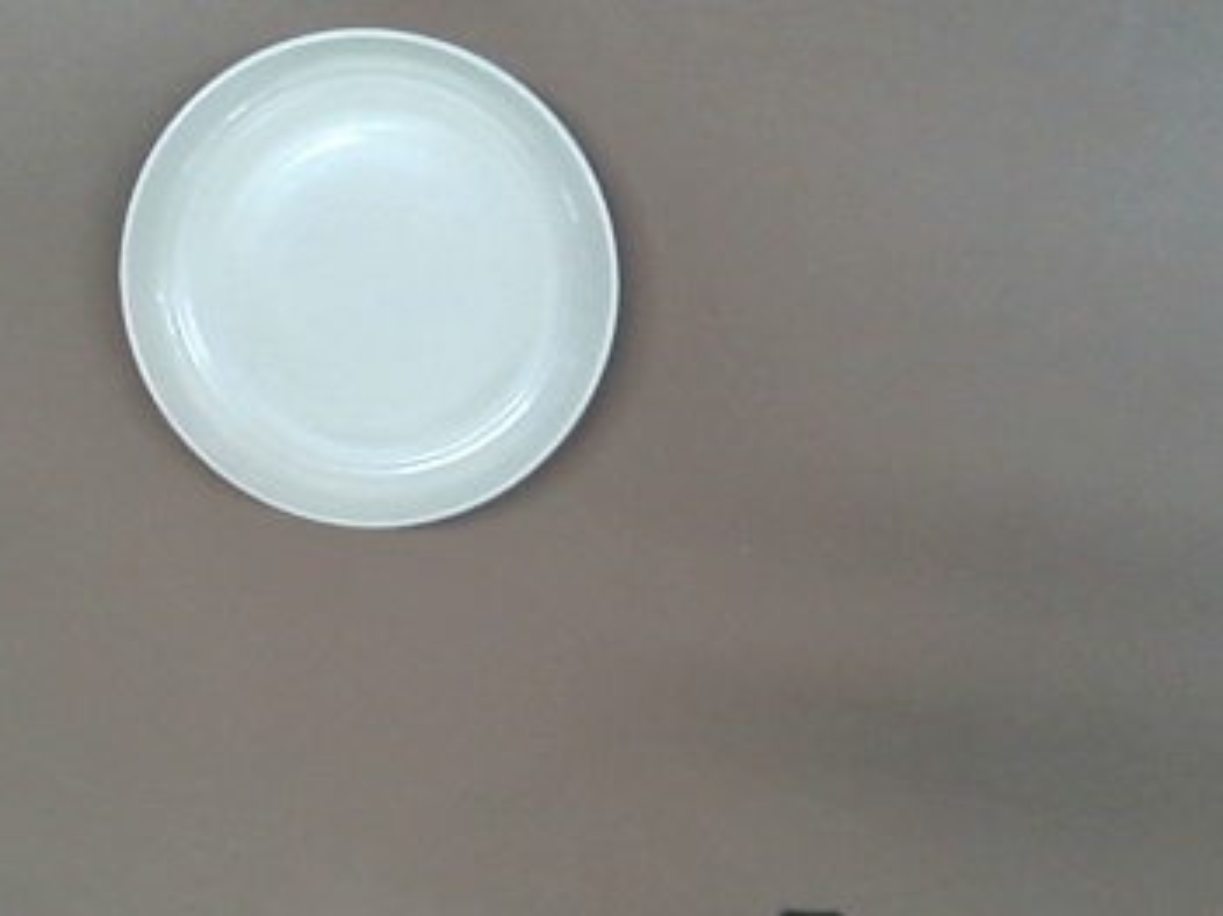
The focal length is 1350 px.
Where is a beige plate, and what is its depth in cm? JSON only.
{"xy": [371, 276], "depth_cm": 55.5}
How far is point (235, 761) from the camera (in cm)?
61.1
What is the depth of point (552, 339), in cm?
55.0
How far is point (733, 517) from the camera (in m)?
0.575
